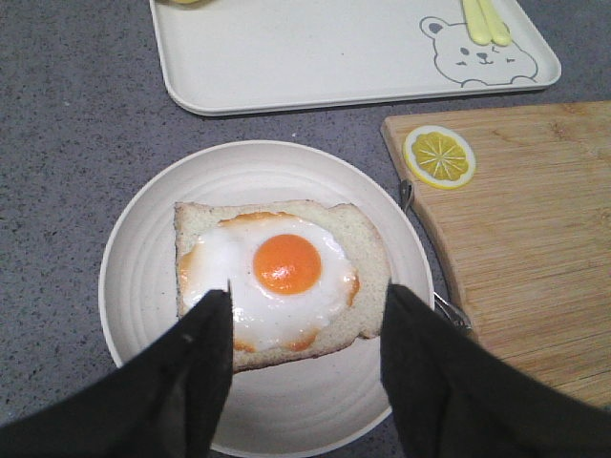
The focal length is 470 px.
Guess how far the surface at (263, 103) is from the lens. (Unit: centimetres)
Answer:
Approximately 37.4 centimetres.
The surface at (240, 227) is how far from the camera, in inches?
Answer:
Approximately 11.5 inches.
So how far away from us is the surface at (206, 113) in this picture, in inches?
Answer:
Approximately 13.8 inches.
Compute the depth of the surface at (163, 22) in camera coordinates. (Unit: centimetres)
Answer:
Approximately 39.9 centimetres.
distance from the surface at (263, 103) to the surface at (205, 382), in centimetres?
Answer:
Approximately 30.5 centimetres.
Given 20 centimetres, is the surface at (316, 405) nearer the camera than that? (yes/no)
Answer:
No.
